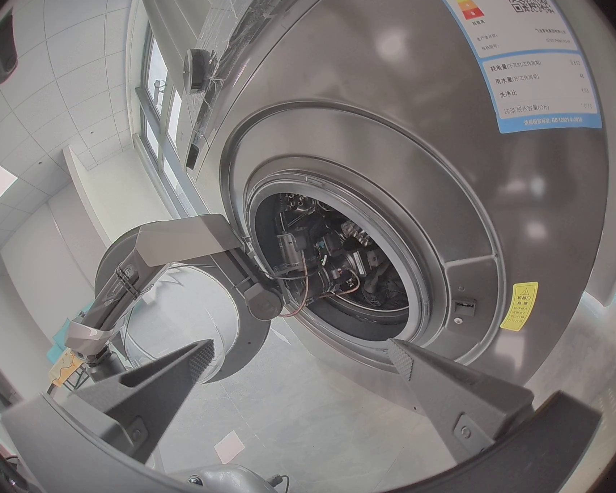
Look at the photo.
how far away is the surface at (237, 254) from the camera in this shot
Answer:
about 27.2 cm
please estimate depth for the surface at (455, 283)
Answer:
about 13.2 cm
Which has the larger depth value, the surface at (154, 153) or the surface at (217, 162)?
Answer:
the surface at (154, 153)
